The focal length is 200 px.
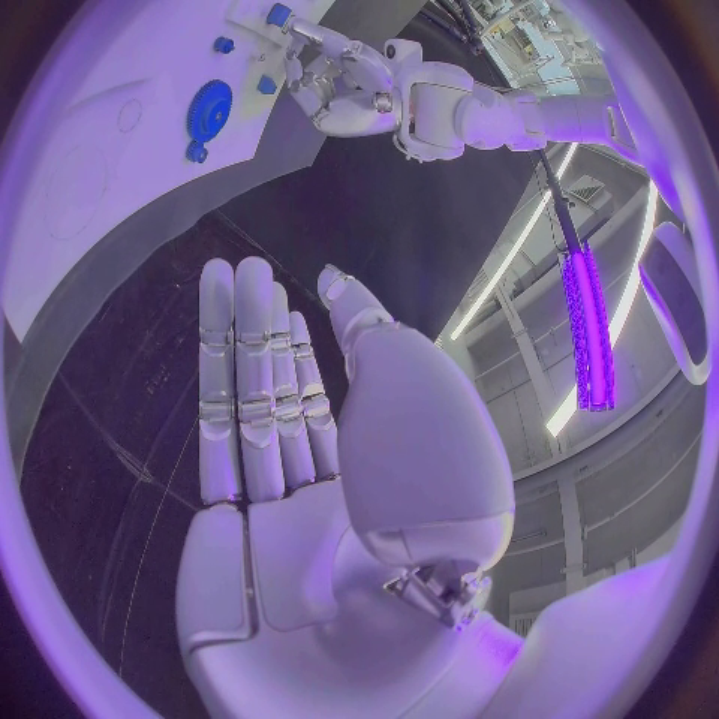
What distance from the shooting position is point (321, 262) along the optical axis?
3.318 feet

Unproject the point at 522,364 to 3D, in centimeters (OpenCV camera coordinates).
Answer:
(229.7, 6.8, 218.7)

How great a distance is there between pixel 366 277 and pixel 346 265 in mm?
128

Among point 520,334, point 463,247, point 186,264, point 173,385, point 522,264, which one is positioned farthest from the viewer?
point 522,264

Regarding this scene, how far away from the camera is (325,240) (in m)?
0.98

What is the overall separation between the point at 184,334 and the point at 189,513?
493mm

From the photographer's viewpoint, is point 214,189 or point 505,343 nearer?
point 214,189

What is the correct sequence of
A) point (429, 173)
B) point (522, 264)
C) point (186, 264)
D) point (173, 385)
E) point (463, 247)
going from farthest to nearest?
point (522, 264) > point (463, 247) > point (429, 173) > point (186, 264) > point (173, 385)

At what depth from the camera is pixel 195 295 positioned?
2.068ft

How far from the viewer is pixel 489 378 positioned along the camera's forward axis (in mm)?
2562

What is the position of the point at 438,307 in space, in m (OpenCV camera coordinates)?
(0.587, -0.281, 1.311)

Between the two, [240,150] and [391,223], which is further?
[391,223]

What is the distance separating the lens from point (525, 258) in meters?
2.33

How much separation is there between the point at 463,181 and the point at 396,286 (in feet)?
2.23

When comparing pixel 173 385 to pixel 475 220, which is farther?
pixel 475 220

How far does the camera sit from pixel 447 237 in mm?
1074

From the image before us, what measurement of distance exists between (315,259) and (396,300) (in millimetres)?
535

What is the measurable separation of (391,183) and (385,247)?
0.29 m

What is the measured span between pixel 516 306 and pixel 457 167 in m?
2.42

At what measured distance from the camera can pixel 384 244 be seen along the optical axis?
105.1cm

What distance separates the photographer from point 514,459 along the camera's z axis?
190.3 centimetres

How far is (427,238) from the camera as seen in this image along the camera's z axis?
1065 millimetres

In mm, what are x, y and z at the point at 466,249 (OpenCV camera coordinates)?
(738, -570, 1124)
